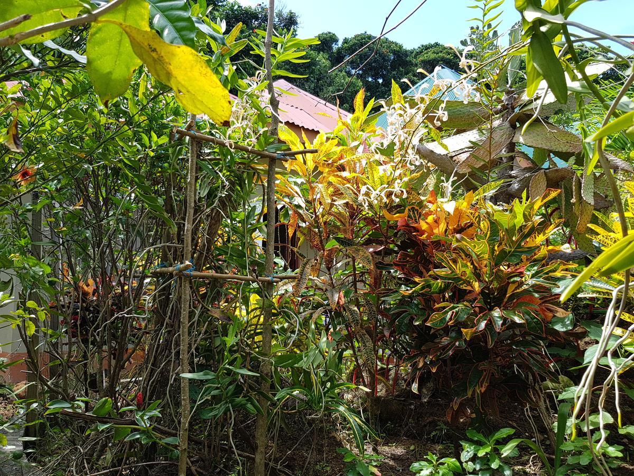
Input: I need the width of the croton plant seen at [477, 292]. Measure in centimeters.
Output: 95.3 cm
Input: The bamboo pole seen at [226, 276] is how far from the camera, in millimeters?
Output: 2875 mm
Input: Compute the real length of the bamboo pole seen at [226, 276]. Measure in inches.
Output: 23.5 in
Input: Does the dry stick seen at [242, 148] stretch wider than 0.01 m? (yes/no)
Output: yes
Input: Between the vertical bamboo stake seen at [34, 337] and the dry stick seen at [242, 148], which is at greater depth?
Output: the vertical bamboo stake
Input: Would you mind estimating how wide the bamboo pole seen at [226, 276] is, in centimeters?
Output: 2.1 cm
